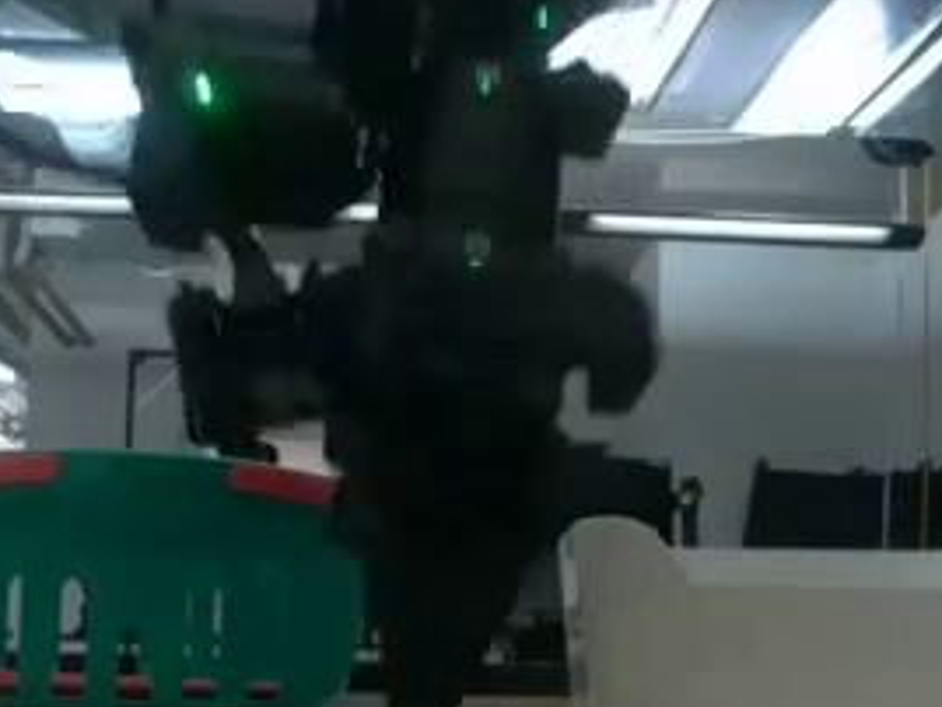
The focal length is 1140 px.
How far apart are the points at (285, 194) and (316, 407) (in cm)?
6.5
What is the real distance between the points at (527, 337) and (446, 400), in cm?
6.3
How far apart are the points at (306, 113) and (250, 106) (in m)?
0.017
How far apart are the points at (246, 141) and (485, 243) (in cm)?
7.8
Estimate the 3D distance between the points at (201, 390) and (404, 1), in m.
0.130
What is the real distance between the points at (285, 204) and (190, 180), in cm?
2.9
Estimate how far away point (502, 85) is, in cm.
34.3
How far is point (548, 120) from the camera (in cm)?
35.1
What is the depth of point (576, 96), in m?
0.356
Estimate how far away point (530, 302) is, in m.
0.248
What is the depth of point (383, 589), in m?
0.330
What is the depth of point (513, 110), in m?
0.342
